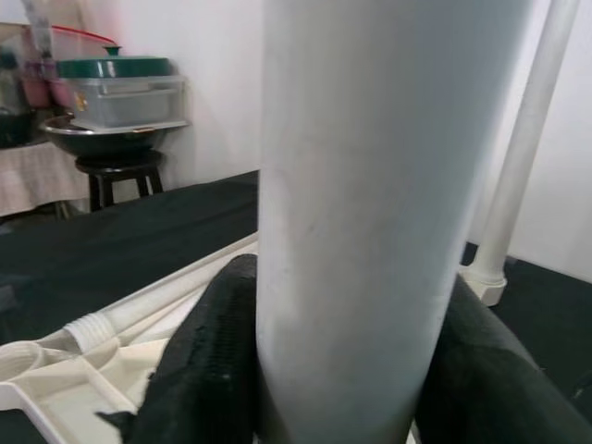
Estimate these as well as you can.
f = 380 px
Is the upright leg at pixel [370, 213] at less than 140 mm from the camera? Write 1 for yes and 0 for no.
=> 1
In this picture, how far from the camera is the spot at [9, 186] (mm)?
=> 1033
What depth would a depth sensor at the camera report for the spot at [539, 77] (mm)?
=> 444
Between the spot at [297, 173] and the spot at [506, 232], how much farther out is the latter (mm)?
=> 455
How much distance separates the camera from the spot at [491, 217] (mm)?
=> 530
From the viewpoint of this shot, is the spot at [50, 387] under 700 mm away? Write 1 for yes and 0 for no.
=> 1
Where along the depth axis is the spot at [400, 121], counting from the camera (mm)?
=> 56
